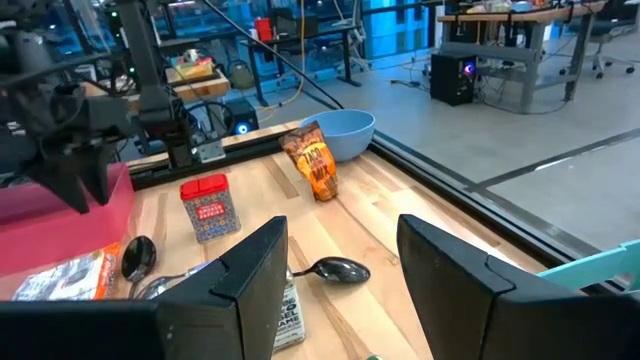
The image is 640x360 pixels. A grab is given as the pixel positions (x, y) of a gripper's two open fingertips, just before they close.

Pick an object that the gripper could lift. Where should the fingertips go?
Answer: [[181, 205], [236, 190]]

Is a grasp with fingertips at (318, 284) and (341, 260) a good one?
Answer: Yes

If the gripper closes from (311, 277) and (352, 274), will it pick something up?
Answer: No

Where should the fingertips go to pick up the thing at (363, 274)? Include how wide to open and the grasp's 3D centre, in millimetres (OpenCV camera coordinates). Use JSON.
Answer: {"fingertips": [[325, 255], [326, 301]], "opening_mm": 72, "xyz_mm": [9, 116, 379]}

